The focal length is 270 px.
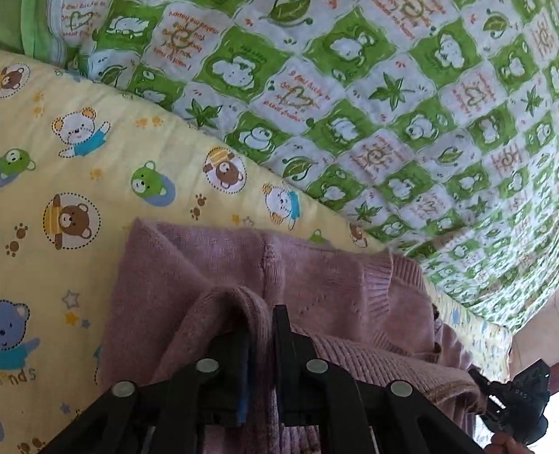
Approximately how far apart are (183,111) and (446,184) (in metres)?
0.249

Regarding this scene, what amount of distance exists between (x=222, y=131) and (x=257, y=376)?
0.577 ft

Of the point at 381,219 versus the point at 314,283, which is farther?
the point at 381,219

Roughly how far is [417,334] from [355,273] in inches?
3.84

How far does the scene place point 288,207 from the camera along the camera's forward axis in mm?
226

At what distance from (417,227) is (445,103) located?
0.152 meters

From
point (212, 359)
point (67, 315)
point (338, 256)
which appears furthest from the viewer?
point (338, 256)

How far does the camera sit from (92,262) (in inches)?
4.85

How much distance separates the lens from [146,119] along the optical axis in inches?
6.57

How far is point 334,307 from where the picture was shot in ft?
0.559

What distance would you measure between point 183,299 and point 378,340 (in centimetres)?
15.3

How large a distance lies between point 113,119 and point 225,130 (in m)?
0.086

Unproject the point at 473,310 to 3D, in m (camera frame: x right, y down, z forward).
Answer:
(0.421, 0.172, 0.458)

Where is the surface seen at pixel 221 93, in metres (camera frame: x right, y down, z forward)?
(-0.040, -0.096, 0.176)

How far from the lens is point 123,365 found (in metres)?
0.086

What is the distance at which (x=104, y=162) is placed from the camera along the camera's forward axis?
14.3cm

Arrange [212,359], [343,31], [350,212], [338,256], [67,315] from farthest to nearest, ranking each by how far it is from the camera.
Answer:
[350,212] → [338,256] → [343,31] → [67,315] → [212,359]

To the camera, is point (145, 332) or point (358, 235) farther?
point (358, 235)

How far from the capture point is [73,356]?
0.320ft

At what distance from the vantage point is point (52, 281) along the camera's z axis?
10.4 centimetres

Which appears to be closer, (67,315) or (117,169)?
(67,315)

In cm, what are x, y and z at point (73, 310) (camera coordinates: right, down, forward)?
(-10.6, 4.3, 10.7)

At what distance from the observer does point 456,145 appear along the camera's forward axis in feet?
0.660
